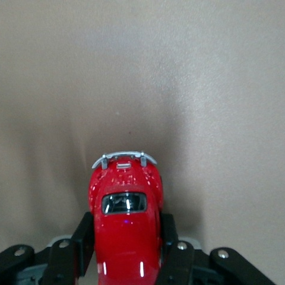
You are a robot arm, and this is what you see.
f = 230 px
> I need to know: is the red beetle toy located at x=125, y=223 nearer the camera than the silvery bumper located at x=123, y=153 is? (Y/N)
Y
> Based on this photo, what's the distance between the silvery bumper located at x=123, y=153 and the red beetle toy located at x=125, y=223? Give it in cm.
4.4
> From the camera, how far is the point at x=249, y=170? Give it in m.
0.150
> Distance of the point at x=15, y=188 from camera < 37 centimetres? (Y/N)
Y
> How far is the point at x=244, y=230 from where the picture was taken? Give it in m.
0.156
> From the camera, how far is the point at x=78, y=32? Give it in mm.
141
